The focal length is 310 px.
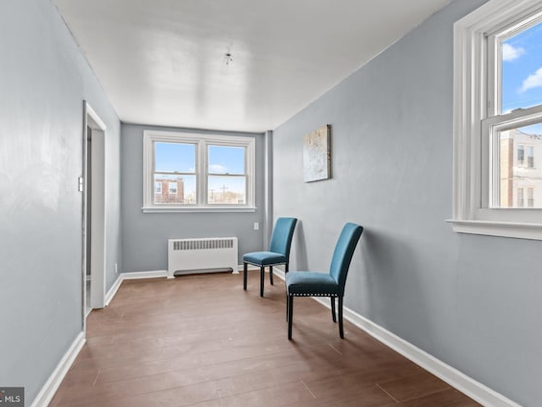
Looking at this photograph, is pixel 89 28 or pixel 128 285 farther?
pixel 128 285

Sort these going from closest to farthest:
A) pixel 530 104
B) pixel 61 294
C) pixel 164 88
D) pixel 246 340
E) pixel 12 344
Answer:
1. pixel 12 344
2. pixel 530 104
3. pixel 61 294
4. pixel 246 340
5. pixel 164 88

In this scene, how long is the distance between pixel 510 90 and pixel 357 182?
1382 millimetres

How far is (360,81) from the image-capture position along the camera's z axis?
291cm

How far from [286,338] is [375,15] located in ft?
8.36

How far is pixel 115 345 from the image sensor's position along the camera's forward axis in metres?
2.47

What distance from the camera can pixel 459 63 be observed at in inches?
75.9

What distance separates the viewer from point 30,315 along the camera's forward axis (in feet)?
5.17

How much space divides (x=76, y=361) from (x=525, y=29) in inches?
139

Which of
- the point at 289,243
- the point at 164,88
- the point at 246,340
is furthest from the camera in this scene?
the point at 289,243

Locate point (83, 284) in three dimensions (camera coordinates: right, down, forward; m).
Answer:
(-1.57, 0.68, 2.53)

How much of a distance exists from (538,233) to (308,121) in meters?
2.83

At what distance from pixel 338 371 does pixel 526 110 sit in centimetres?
193

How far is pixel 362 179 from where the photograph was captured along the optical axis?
2.90 m

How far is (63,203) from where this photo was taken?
6.88 ft

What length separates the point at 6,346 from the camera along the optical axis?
4.39 feet

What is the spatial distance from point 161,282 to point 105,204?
5.38 ft

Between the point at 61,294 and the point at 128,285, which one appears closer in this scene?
the point at 61,294

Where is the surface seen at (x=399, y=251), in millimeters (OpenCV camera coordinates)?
(1008, 381, 2431)

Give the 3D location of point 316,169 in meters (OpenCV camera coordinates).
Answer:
(0.53, -0.41, 3.67)

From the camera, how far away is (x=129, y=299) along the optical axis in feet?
12.1

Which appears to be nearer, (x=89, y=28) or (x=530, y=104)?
(x=530, y=104)

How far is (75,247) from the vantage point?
2339 mm
